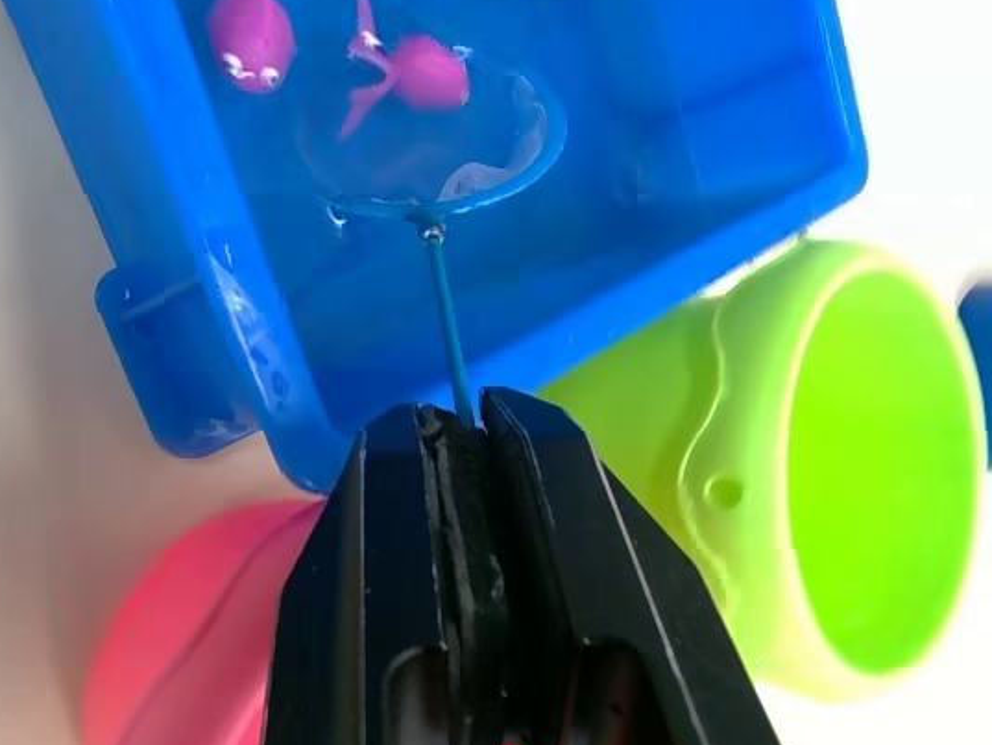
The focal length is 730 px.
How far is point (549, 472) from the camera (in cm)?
6.8
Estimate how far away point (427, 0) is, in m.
0.207
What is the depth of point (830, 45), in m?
0.215
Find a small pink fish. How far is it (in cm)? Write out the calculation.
Position in the image: (427, 76)
Opposite edges: (367, 62), (466, 71)
Size in pixels = sqrt((466 - 367)^2 + (71 - 62)^2) = 99 px
True size ≈ 2.7 cm
Depth = focal length * true size / size in pixels = 730 * 2.7 / 99 = 19.9 cm
